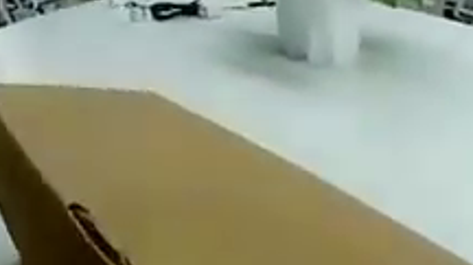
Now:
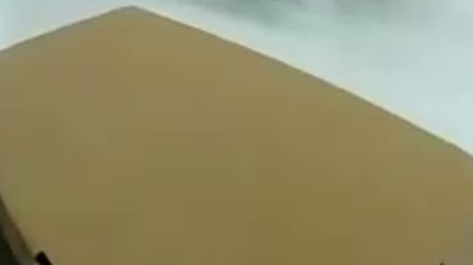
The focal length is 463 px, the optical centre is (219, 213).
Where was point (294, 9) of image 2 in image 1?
[321, 73]
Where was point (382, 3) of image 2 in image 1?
[402, 60]
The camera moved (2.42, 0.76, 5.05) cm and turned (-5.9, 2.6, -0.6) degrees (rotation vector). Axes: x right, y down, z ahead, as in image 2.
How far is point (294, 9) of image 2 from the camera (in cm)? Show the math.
Same point in image 1: (321, 73)
Lens distortion: too large to triangulate
Depth by eye ≈ 60.8 cm
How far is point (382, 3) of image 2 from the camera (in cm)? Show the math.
Same point in image 1: (402, 60)
Lens distortion: too large to triangulate
Depth by eye ≈ 64.8 cm
